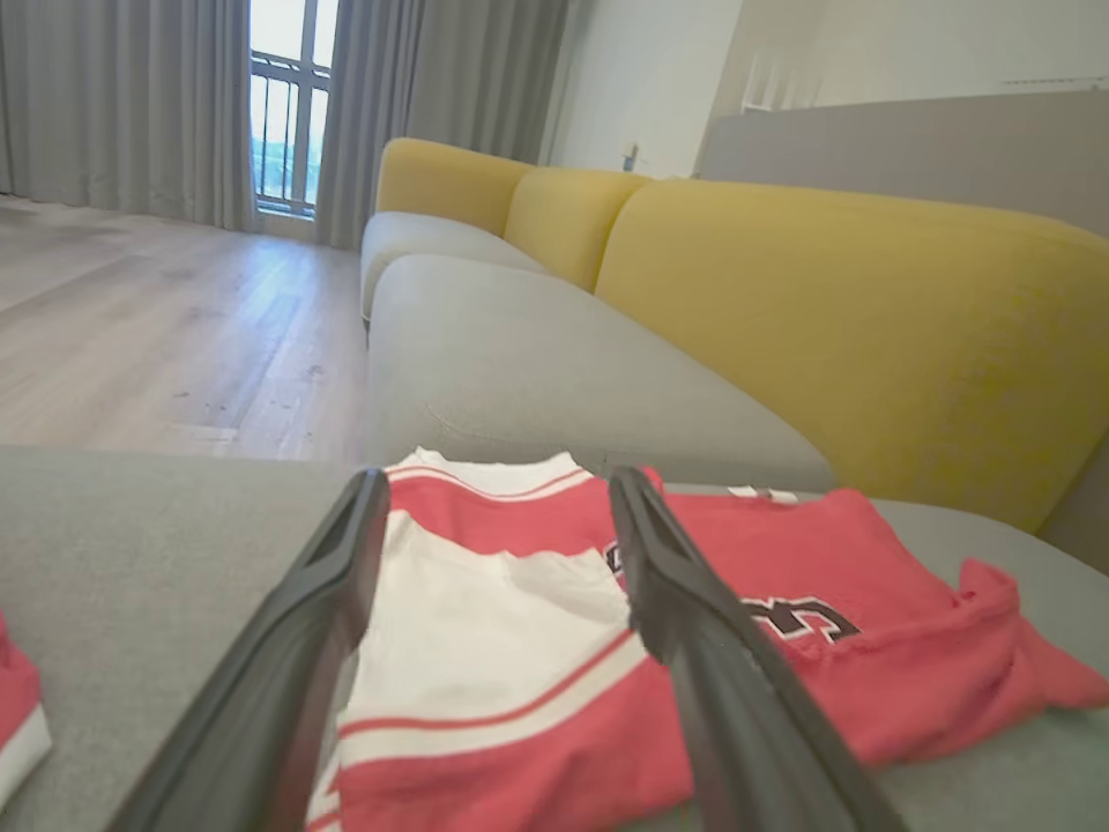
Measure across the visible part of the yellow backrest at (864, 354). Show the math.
Actual span ≈ 40.3 cm
Edges: (837, 477), (899, 199)
Apparent span = √((899 − 837)² + (477 − 199)²) = 285 px
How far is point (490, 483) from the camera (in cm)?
38.5
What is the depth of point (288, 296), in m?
2.169
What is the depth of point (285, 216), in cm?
334.9
